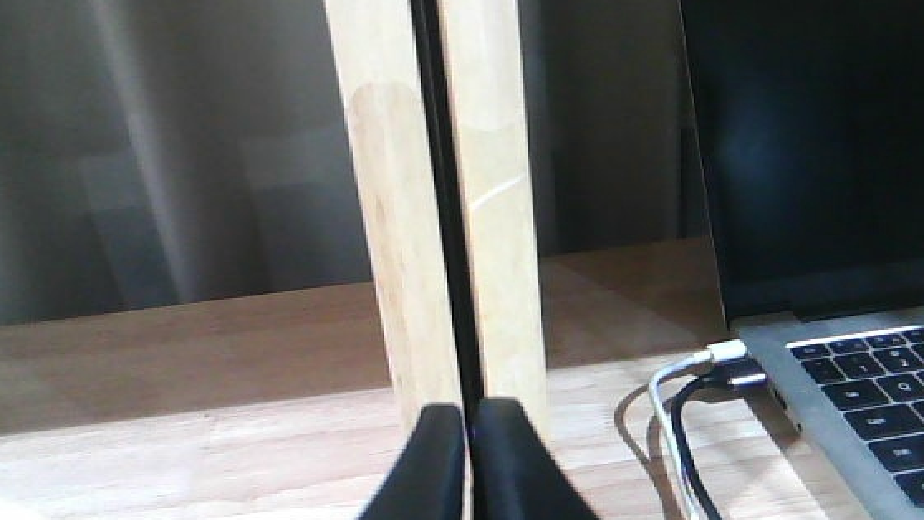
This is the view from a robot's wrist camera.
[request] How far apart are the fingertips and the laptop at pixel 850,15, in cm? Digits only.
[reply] 39.2
